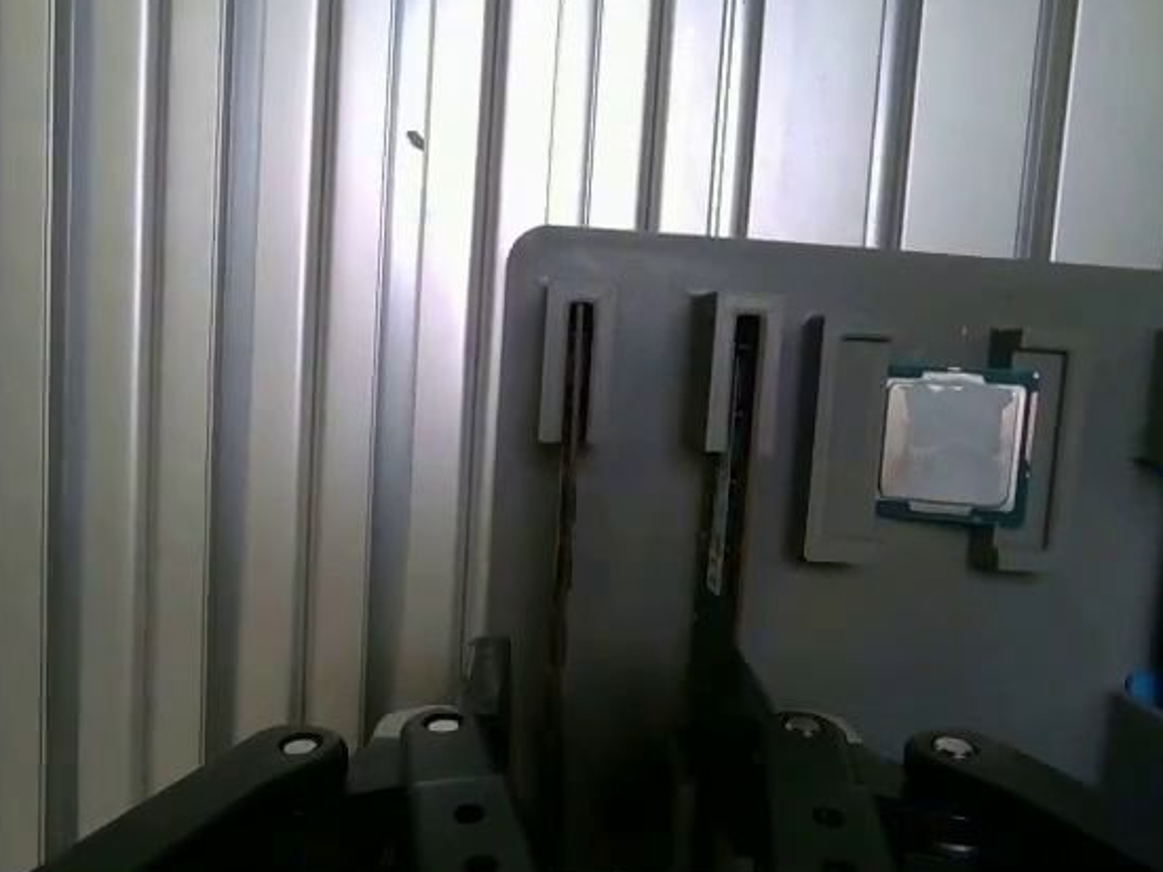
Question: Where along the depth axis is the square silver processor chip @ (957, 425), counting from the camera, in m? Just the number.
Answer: 0.195

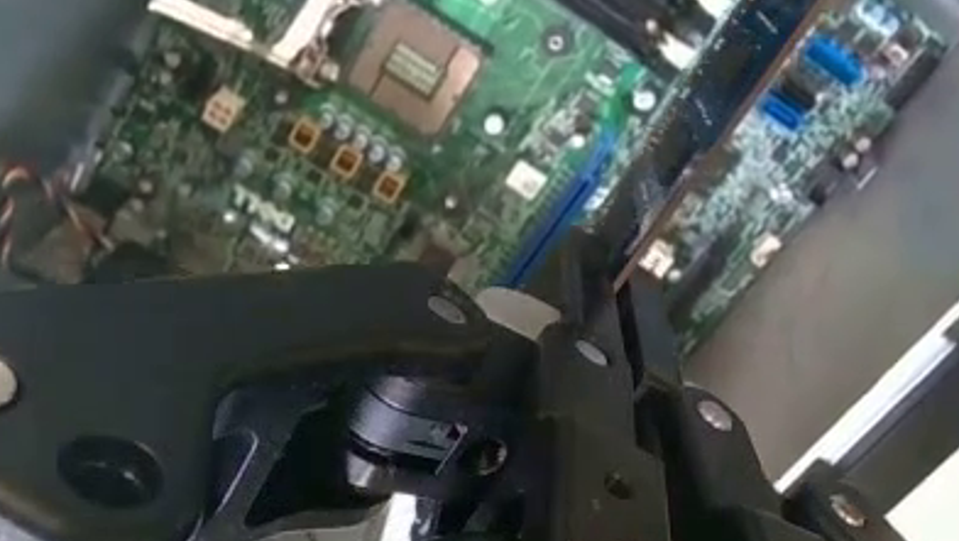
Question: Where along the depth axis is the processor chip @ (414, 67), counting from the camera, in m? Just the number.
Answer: 0.360

